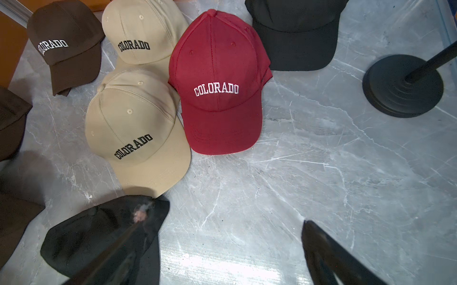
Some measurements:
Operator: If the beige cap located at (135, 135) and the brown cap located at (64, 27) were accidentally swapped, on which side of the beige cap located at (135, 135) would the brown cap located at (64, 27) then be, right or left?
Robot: Right.
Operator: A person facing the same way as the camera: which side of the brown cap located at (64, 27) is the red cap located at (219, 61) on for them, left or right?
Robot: Right.
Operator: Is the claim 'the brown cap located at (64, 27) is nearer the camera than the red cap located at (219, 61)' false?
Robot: Yes.
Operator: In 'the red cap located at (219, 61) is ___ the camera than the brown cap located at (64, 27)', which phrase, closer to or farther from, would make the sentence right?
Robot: Closer to.
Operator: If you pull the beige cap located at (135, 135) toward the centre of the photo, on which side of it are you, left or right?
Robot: Right.
